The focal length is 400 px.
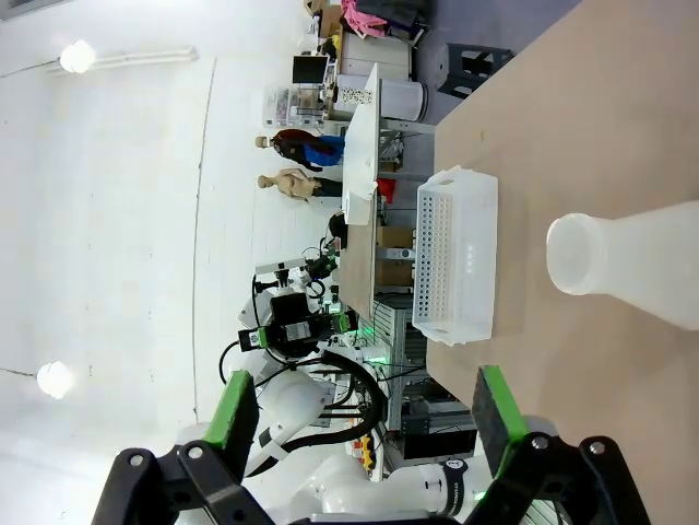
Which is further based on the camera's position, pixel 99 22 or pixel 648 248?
pixel 99 22

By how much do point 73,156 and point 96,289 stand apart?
1.808 meters

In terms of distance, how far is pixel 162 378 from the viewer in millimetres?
4732

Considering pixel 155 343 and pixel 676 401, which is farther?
pixel 155 343

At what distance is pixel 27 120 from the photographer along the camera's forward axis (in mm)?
3938

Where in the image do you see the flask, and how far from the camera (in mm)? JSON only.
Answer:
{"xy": [623, 268], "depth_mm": 187}

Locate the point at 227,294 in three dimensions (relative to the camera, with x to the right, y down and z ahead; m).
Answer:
(-1.537, 0.321, 4.706)

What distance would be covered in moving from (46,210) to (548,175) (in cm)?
585.1

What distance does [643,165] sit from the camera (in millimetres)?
305

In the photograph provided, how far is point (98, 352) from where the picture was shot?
15.001 ft

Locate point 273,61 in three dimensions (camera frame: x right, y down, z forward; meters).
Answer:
(-0.968, -2.549, 4.346)

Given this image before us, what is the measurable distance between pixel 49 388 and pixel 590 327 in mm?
3829

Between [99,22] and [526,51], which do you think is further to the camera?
[99,22]

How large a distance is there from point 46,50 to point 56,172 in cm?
172.6

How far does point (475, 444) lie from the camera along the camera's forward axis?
2.368 m

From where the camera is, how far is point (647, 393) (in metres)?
0.286

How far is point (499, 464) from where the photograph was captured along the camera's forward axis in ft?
0.319

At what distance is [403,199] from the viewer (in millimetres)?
3778
